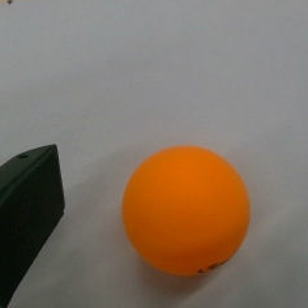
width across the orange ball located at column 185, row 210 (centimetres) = 3.8
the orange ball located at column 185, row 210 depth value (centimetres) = 7.7
